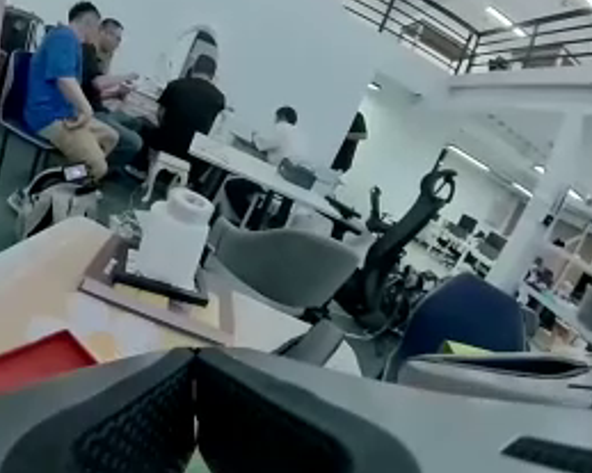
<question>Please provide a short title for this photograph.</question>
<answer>People seated in a shared workspace</answer>
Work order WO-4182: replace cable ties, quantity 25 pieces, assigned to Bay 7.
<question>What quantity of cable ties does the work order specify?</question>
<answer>25 pieces</answer>
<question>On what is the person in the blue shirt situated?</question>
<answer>The person in the blue shirt is sitting on a chair.</answer>
<question>What's the distance from my viewpoint to pixel (97, 37)? (Unit: cm)</question>
<answer>172.6cm</answer>
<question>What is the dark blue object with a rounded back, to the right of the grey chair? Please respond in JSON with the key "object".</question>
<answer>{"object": "chair"}</answer>
<question>Give the depth of the point at (174, 241) relative to the camera. (Unit: cm)</question>
<answer>47.7cm</answer>
